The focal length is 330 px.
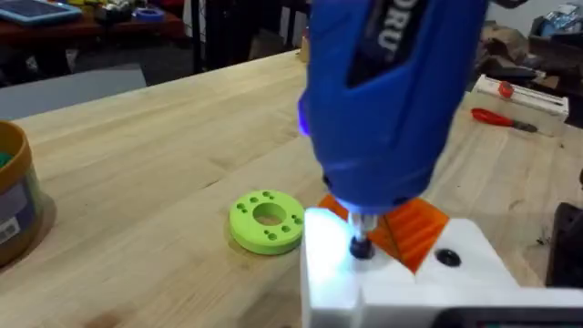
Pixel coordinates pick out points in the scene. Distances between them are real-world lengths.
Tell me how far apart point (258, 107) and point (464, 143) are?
36.9 cm

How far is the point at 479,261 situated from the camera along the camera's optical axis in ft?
0.299

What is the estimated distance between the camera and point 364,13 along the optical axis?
0.231 feet

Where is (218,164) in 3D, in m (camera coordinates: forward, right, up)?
(0.450, -0.096, 0.004)

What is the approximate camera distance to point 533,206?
46.1cm

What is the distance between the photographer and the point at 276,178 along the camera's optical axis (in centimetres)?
44.1

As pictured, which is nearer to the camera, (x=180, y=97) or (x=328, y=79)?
(x=328, y=79)

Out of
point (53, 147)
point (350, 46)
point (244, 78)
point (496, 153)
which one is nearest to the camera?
point (350, 46)

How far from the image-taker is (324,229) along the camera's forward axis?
0.356 feet

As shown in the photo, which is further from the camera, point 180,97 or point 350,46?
point 180,97

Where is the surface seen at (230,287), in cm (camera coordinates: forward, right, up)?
(30.8, -5.5, -11.2)

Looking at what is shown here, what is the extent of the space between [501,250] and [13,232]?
0.500 meters

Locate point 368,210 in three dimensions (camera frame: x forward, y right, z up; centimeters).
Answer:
(9.7, 2.3, -1.2)

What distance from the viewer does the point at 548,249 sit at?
0.397m

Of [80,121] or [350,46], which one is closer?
[350,46]

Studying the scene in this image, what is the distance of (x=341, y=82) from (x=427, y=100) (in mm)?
20

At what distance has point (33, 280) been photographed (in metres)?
0.292

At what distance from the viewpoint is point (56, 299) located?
0.281 m

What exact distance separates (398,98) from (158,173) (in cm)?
39.7

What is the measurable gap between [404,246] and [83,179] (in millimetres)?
403

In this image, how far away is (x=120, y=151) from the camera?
17.63 inches

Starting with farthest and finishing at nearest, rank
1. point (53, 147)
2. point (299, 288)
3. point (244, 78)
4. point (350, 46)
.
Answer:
point (244, 78) > point (53, 147) > point (299, 288) > point (350, 46)

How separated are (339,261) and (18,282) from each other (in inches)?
12.71
